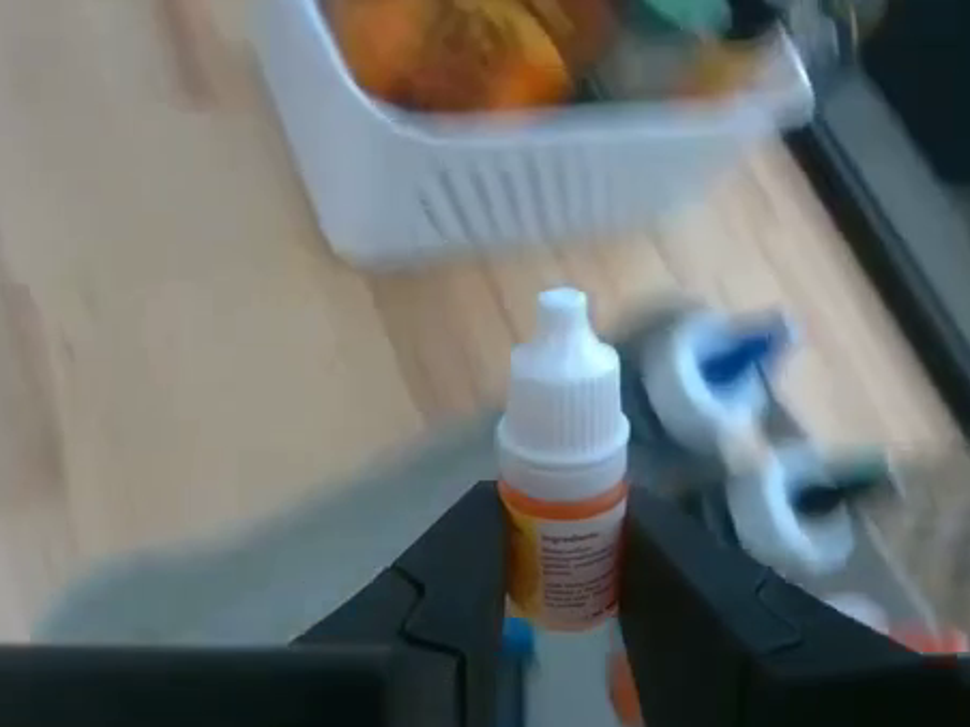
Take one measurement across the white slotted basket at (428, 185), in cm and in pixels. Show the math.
True span ≈ 17.9 cm
Opposite edges: (284, 129), (729, 165)
Span in pixels = sqrt((729 - 284)^2 + (165 - 129)^2) = 446 px
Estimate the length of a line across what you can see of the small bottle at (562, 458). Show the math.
True span ≈ 1.7 cm
Opposite edges: (498, 458), (625, 458)
Span in pixels = 625 - 498 = 127 px
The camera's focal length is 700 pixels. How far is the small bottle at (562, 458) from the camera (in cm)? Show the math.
Distance = focal length * true span / span in pixels = 700 * 1.7 / 127 = 9.4 cm
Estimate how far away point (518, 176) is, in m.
0.230
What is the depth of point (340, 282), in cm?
26.1
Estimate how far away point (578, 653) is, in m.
0.237
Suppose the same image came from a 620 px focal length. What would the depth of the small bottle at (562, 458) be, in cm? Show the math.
Distance = focal length * true span / span in pixels = 620 * 1.7 / 127 = 8.3 cm
